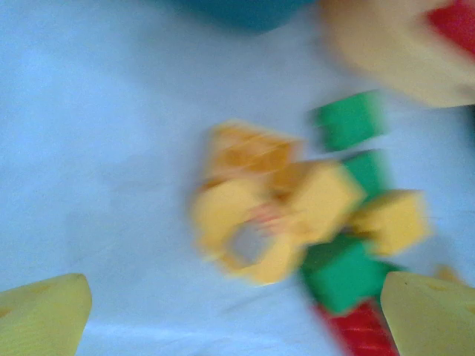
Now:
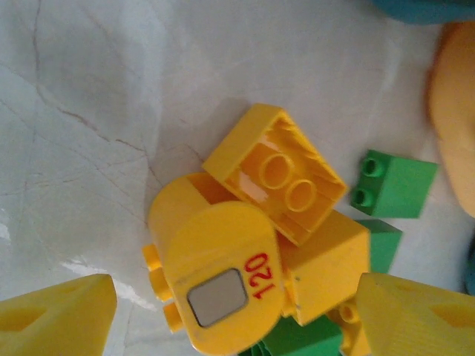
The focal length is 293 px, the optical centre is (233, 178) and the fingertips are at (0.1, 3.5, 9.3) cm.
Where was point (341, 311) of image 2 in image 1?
[364, 226]
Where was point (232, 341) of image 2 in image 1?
[280, 269]
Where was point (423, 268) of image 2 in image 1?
[445, 168]
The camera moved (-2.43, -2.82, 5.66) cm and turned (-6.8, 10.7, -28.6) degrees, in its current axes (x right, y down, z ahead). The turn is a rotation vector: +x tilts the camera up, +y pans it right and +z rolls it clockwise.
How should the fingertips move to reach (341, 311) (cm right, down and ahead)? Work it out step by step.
Same point in image 1: (364, 226)
Lens distortion: small
Corrected for the turn = (364, 226) rotated by (6.8, -10.7, 28.6) degrees = (276, 230)
Parallax in y = 230 − 311 = -81 px
Pixels from centre = 230 − 178 = 52 px
Depth = (focal length × move down − pixels from centre × move ahead) ÷ parallax = (293 × (-2.82) − 52 × 5.66) ÷ (-81) = (-826.26 − 294.32) ÷ (-81) = -1120.58 ÷ (-81) = 13.8 cm
Right of the camera = (x − centre x) × depth ÷ focal length = (341 − 233) × 13.8 ÷ 293 = 5.1 cm
Down from the camera = (y − centre y) × depth ÷ focal length = (311 − 178) × 13.8 ÷ 293 = 6.3 cm
From the fingertips = (right, down, depth) − fingertips = (5.1, 6.3, 13.8) − (0.1, 3.5, 9.3) = (5.0, 2.8, 4.5) cm
Between the fingers? no
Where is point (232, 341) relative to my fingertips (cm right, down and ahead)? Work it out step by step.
Same point in image 1: (280, 269)
Lens distortion: small
Corrected for the turn = (280, 269) rotated by (6.8, -10.7, 28.6) degrees = (187, 231)
Parallax in y = 231 − 341 = -110 px
Pixels from centre = 231 − 178 = 53 px
Depth = (focal length × move down − pixels from centre × move ahead) ÷ parallax = (293 × (-2.82) − 53 × 5.66) ÷ (-110) = (-826.26 − 299.98) ÷ (-110) = -1126.24 ÷ (-110) = 10.2 cm
Right of the camera = (x − centre x) × depth ÷ focal length = (232 − 233) × 10.2 ÷ 293 = 0.0 cm
Down from the camera = (y − centre y) × depth ÷ focal length = (341 − 178) × 10.2 ÷ 293 = 5.7 cm
From the fingertips = (right, down, depth) − fingertips = (0.0, 5.7, 10.2) − (0.1, 3.5, 9.3) = (-0.1, 2.2, 0.9) cm
Between the fingers? no
